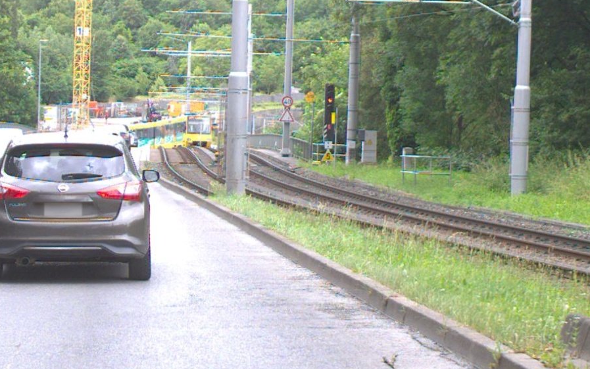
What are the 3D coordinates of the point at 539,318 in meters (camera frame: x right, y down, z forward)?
(1.88, 1.03, 17.52)

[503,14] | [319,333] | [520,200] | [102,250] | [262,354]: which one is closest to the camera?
[262,354]

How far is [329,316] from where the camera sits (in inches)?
781

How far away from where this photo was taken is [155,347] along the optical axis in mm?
16596

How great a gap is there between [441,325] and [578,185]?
40.7 meters

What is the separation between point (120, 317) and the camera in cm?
1926

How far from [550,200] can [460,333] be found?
4028cm

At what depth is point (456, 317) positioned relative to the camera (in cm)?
1787

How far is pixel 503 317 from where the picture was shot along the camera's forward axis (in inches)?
694

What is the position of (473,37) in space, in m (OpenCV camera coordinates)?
(6.11, -5.01, 77.76)

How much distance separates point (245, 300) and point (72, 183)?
6.82 ft

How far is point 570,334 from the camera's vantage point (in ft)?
53.8

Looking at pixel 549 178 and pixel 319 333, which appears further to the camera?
pixel 549 178

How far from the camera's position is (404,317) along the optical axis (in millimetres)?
19237

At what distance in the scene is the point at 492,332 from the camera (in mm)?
16296

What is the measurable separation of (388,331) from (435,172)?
59.2 metres

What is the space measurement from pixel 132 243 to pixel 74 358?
20.3 feet

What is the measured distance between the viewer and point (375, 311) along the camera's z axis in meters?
20.3

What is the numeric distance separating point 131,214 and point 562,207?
34445 mm

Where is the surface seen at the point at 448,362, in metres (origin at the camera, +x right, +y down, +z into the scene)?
(1.07, 1.23, 15.77)

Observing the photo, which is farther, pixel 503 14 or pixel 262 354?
pixel 503 14

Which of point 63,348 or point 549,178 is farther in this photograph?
point 549,178

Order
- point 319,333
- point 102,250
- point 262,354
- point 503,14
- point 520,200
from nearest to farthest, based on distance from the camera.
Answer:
point 262,354, point 319,333, point 102,250, point 520,200, point 503,14
